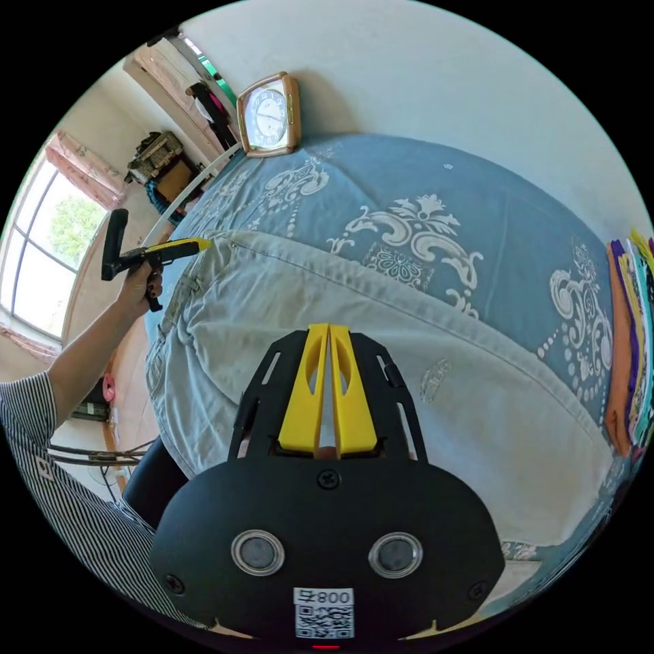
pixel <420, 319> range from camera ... 34 centimeters
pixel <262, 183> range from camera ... 69 centimeters
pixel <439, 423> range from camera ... 28 centimeters
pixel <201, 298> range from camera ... 51 centimeters
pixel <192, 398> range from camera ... 43 centimeters
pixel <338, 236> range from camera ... 45 centimeters
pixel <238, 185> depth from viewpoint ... 77 centimeters
